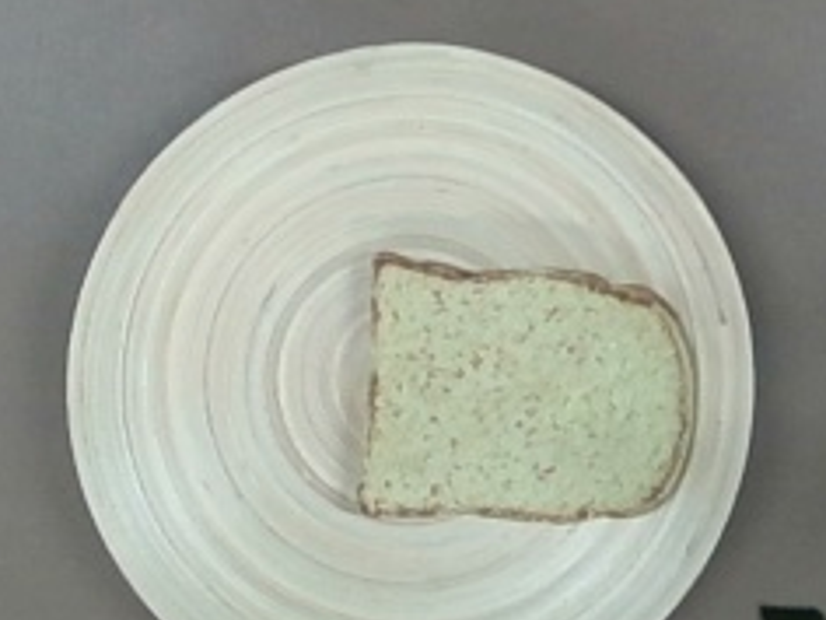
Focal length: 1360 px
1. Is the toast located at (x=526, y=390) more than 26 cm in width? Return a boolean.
False
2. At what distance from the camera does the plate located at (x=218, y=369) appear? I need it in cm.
61.7
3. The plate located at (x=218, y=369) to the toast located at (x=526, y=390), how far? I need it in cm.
14.0
